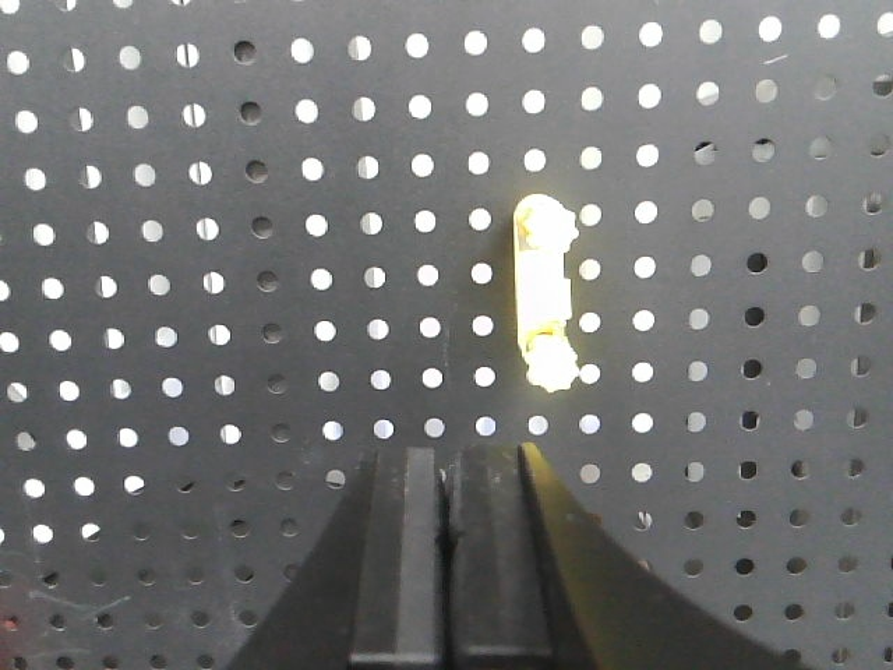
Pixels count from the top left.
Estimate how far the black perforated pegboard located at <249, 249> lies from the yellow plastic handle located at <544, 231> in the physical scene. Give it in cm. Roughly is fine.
Roughly 9cm in a straight line.
